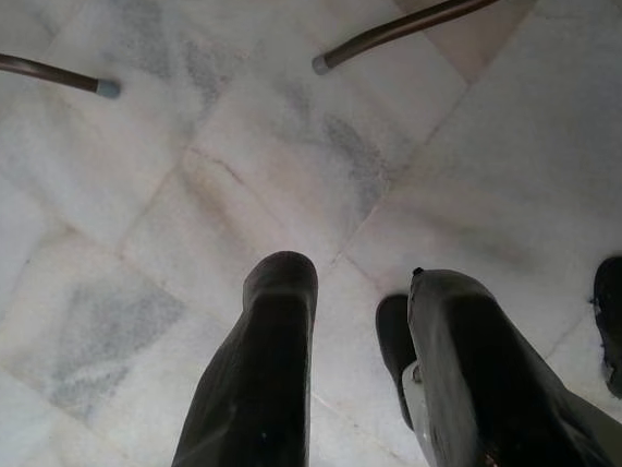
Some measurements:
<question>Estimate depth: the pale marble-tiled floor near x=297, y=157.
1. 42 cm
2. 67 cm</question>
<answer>2</answer>
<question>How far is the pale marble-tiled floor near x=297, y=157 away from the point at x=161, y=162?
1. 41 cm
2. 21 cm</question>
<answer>2</answer>
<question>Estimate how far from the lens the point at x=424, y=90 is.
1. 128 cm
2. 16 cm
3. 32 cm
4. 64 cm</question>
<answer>4</answer>
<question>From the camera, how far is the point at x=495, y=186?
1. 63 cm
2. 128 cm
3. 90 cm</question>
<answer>1</answer>
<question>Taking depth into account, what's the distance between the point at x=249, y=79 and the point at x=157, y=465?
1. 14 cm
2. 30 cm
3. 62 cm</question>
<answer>3</answer>
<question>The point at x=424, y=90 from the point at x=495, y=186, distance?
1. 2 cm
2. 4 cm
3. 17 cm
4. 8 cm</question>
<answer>3</answer>
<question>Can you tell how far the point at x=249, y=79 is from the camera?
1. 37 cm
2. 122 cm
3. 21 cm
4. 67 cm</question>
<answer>4</answer>
